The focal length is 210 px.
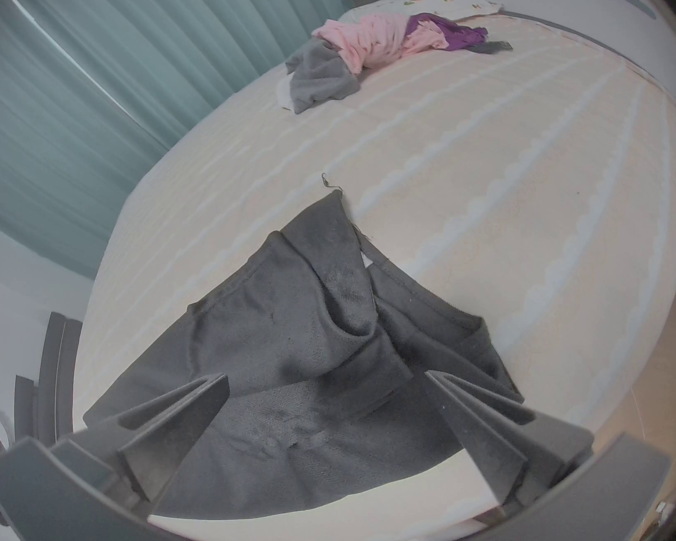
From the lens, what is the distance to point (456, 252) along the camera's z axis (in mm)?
144

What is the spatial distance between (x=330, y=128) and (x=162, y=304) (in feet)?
1.16

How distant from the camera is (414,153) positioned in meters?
0.20

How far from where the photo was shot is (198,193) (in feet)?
1.16

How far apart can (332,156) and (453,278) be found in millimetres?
195

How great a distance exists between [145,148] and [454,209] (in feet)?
5.63

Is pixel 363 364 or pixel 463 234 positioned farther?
pixel 463 234

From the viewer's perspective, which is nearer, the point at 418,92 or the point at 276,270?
the point at 276,270

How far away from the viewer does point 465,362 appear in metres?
0.10

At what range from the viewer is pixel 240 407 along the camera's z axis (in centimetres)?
13.0

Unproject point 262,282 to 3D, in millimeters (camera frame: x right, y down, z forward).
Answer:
(-67, 11, 185)

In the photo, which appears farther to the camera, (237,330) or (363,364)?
(237,330)

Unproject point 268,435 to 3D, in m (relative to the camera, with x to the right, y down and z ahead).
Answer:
(-0.044, 0.110, 0.116)

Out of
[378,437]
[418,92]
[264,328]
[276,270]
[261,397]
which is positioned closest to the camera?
[378,437]

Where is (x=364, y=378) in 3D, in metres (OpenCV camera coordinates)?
(0.016, 0.063, 0.118)

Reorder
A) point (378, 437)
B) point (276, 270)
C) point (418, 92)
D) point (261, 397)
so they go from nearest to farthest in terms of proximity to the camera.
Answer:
1. point (378, 437)
2. point (261, 397)
3. point (276, 270)
4. point (418, 92)

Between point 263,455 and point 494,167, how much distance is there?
0.973 feet

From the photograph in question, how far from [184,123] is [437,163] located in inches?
60.66

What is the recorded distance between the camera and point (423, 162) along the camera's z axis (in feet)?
0.62

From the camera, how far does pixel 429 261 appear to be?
0.488ft

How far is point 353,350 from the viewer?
12.7 centimetres

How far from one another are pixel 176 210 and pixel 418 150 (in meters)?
0.46

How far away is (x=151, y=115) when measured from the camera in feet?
2.72
